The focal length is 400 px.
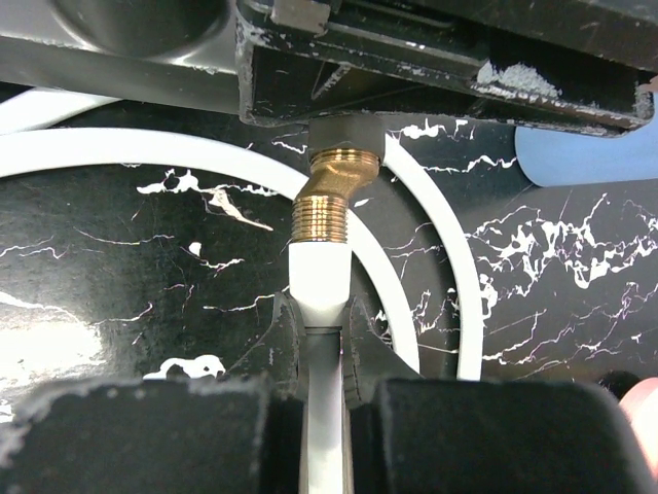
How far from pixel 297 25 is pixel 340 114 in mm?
70

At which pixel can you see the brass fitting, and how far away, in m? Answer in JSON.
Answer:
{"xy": [331, 201], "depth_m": 0.136}

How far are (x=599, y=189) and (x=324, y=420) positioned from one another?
0.333 metres

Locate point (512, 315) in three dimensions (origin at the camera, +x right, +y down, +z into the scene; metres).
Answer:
(0.128, 0.046, 0.287)

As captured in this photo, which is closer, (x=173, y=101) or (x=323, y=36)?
(x=323, y=36)

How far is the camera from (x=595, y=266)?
33.7 centimetres

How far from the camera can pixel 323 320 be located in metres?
0.132

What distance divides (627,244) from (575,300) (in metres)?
0.094

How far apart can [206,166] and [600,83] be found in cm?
14.8

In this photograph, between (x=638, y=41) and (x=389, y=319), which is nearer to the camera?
(x=638, y=41)

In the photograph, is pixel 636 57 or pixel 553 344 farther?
pixel 553 344

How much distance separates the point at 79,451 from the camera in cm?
3.3

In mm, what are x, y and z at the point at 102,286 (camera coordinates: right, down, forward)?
(-98, 15, 170)

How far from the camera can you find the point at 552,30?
0.072 m

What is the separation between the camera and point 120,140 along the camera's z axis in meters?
0.161

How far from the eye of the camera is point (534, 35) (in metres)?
0.073

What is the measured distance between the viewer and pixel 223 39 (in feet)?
0.424

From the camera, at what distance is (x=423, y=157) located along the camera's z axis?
10.01 inches
